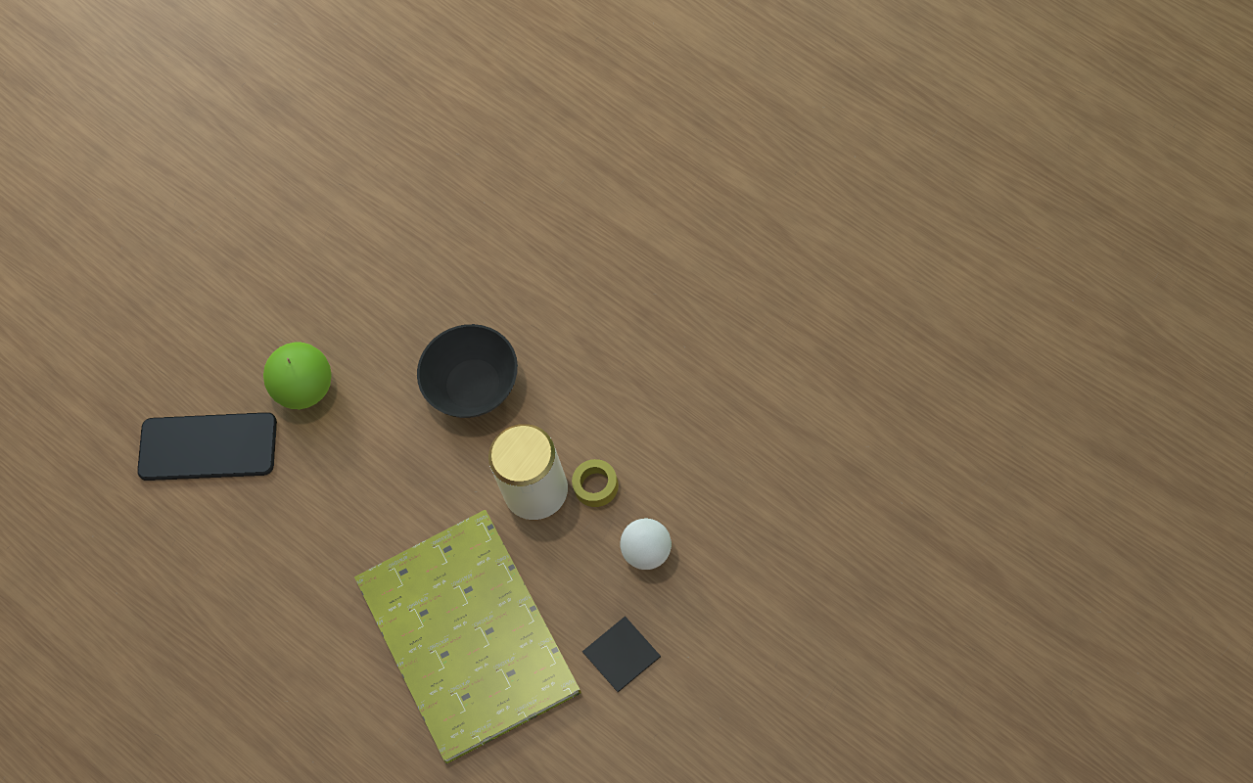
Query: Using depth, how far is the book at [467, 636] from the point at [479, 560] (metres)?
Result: Approx. 0.09 meters
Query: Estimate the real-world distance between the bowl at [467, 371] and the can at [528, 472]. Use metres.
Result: Approx. 0.22 meters
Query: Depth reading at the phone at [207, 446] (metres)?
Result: Approx. 2.77 meters
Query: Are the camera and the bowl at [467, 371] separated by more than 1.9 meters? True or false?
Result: True
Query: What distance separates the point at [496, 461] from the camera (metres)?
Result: Approx. 2.60 meters
